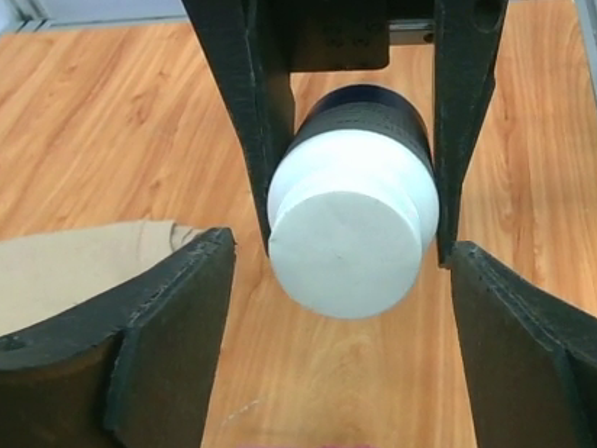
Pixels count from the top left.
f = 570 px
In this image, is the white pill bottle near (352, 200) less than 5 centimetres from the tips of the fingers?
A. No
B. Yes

B

